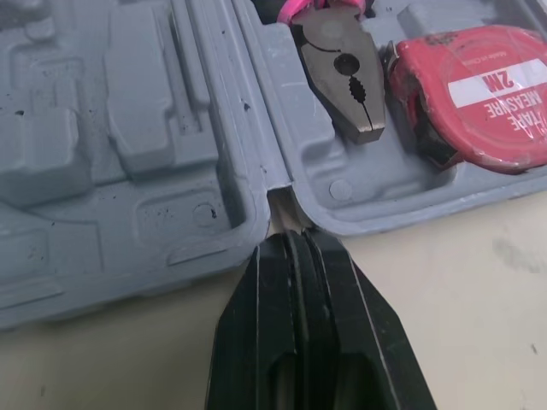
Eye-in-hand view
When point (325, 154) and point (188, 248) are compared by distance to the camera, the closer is point (188, 248).
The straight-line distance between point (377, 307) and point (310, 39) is 0.10 meters.
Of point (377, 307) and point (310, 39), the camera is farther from point (310, 39).
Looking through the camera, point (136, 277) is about 0.09 meters away.
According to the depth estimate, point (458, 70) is 0.11 meters from the camera.
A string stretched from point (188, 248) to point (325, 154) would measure 0.05 meters.
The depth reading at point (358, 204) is 0.10 meters.
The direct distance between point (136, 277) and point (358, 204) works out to 0.07 meters.
